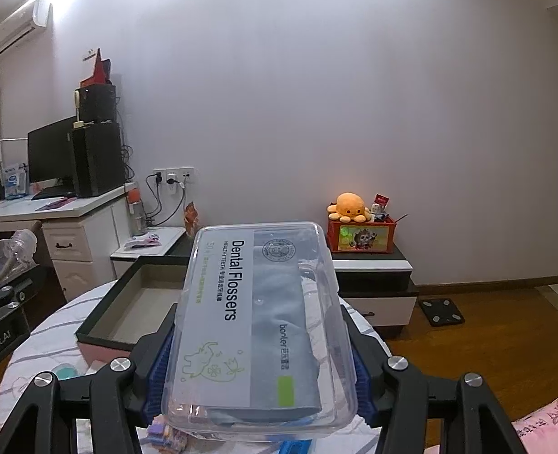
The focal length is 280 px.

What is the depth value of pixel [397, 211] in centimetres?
Along the camera's viewing axis, pixel [397, 211] is 151.2 cm out.
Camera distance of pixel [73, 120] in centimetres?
The distance from the camera to pixel [73, 120] comes out to 119.9 cm.
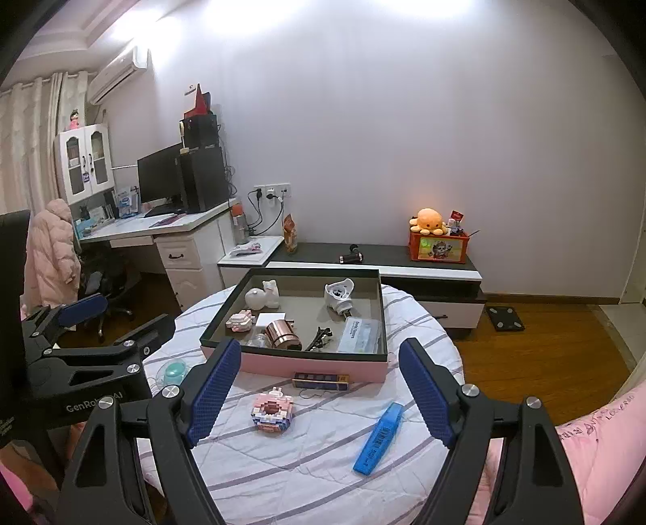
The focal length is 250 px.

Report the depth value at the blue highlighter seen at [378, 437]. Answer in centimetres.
In this image, the depth of the blue highlighter seen at [378, 437] is roughly 24.1 cm.
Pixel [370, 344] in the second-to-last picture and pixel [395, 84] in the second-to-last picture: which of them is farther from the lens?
Of the pair pixel [370, 344] in the second-to-last picture and pixel [395, 84] in the second-to-last picture, the one farther out is pixel [395, 84] in the second-to-last picture.
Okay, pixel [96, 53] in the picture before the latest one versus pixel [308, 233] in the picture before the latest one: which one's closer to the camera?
In the comparison between pixel [96, 53] in the picture before the latest one and pixel [308, 233] in the picture before the latest one, the closer to the camera is pixel [308, 233] in the picture before the latest one.
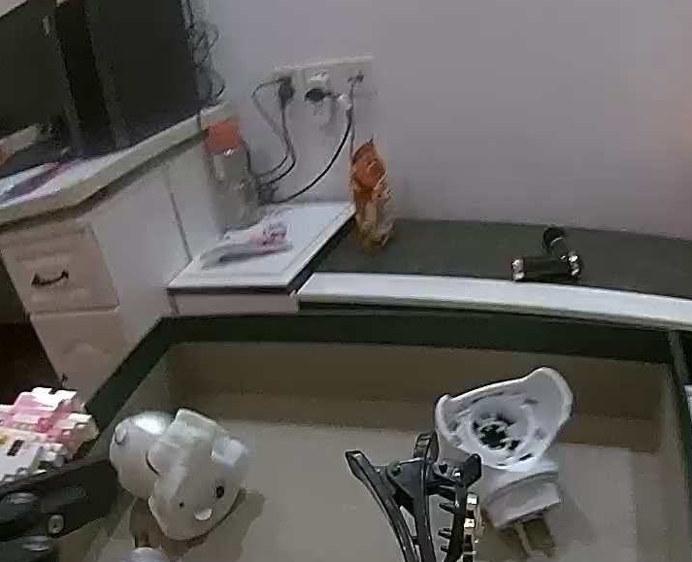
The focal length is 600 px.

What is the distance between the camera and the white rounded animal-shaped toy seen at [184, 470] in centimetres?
The scene depth at the white rounded animal-shaped toy seen at [184, 470] is 24.3 cm.
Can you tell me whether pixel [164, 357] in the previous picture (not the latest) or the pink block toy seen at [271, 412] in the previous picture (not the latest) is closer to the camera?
Between pixel [164, 357] in the previous picture (not the latest) and the pink block toy seen at [271, 412] in the previous picture (not the latest), the one closer to the camera is the pink block toy seen at [271, 412] in the previous picture (not the latest).
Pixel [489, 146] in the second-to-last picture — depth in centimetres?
Along the camera's viewing axis, pixel [489, 146] in the second-to-last picture is 107.1 cm out.
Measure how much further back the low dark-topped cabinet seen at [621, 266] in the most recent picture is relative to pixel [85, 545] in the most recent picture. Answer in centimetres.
The distance from the camera to the low dark-topped cabinet seen at [621, 266] in the most recent picture exceeds that to pixel [85, 545] in the most recent picture by 81.3 cm.
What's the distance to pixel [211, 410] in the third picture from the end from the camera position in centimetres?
In camera coordinates, pixel [211, 410] in the third picture from the end has a depth of 6.5 cm.
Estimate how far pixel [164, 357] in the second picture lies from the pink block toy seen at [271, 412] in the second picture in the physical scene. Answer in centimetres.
The vector from the pink block toy seen at [271, 412] in the second picture to pixel [164, 357] in the second picture has a length of 24.6 cm.
